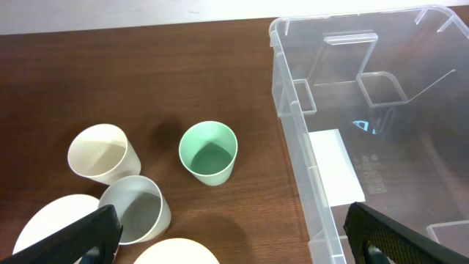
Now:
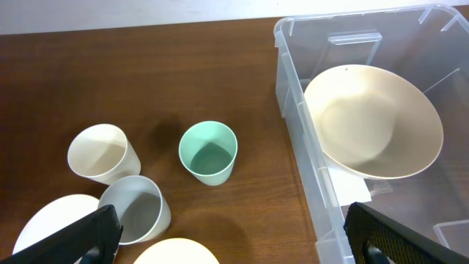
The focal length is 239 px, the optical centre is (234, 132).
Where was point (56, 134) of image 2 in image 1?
[56, 134]
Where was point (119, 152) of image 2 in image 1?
[119, 152]
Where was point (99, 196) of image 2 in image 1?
[99, 196]
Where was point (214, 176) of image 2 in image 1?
[214, 176]
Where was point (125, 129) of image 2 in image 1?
[125, 129]
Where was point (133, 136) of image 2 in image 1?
[133, 136]
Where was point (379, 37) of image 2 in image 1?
[376, 37]
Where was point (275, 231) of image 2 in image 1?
[275, 231]
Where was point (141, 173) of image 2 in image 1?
[141, 173]
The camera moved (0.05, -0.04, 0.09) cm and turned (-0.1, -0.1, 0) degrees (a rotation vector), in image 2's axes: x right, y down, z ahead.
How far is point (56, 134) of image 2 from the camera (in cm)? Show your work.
In image 1: (56, 134)
Lens distortion: small
Without the rotation = (56, 134) rotated by (0.1, 0.1, 0) degrees = (57, 134)
Shift in x = 57 - 56 = 1 px, too small to triangulate
Estimated depth ≈ 42.2 cm
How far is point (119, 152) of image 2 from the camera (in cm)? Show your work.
In image 1: (119, 152)
Lens distortion: small
Without the rotation = (119, 152) rotated by (0.1, 0.1, 0) degrees = (120, 152)
Shift in x = 120 - 119 = 1 px, too small to triangulate
Estimated depth ≈ 37.8 cm
